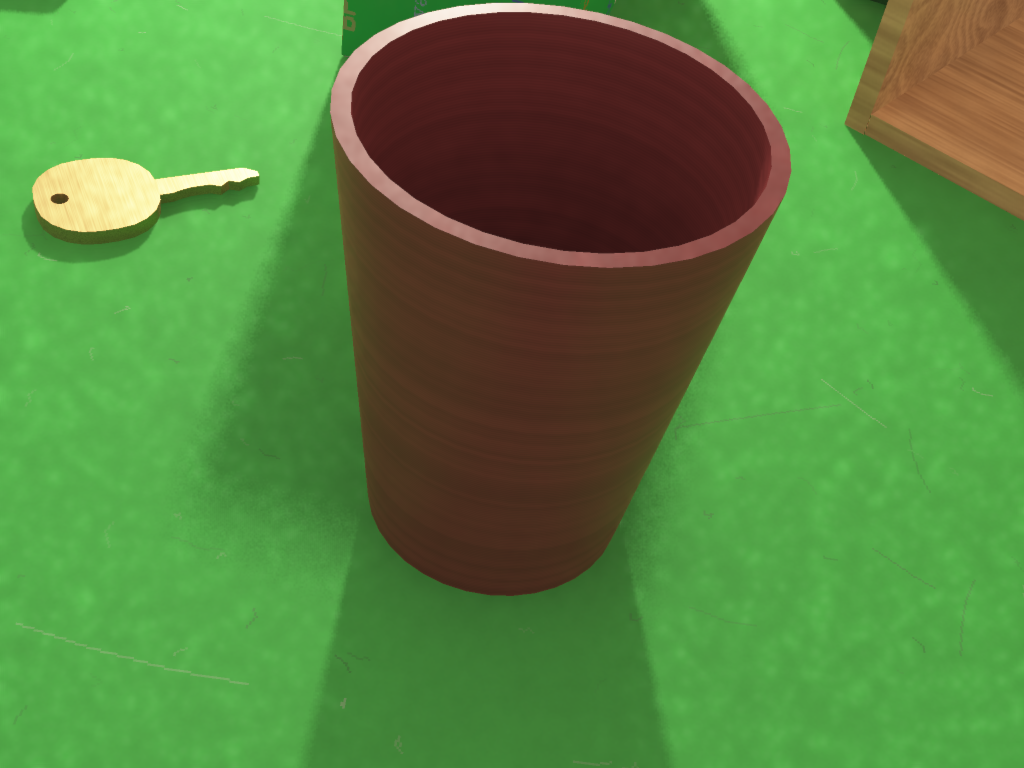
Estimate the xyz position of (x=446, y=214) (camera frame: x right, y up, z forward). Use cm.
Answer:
(-1.2, 3.1, 24.3)

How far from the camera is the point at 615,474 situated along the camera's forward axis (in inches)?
8.80

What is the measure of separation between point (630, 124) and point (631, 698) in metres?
0.100

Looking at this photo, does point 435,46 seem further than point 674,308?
Yes

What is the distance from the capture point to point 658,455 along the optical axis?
0.905ft

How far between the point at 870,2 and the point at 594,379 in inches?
11.39

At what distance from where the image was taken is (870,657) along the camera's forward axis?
0.807ft

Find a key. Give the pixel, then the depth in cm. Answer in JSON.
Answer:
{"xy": [117, 197], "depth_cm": 30.7}

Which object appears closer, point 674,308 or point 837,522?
point 674,308

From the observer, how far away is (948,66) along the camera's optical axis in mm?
399

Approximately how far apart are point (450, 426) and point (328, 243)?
114mm

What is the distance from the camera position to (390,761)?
0.218 metres

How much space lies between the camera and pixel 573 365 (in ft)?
0.636

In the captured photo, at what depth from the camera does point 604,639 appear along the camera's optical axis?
24.1 cm

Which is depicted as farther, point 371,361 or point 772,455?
point 772,455

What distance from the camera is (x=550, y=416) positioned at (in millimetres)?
203

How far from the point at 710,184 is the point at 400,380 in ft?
0.204

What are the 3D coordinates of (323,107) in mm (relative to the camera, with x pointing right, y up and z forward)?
(-49, 73, 351)
